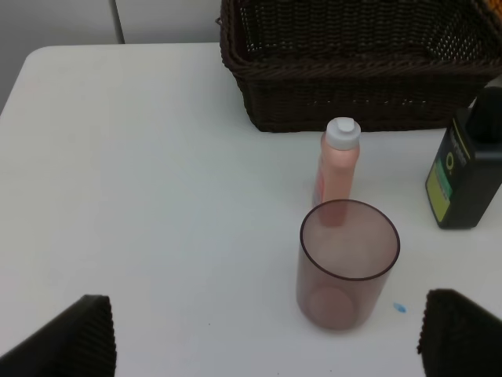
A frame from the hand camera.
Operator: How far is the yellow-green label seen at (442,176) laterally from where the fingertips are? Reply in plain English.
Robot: Close to 17.2 centimetres right.
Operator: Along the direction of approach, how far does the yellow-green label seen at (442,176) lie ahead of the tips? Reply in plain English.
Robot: 31.2 centimetres along the approach axis.
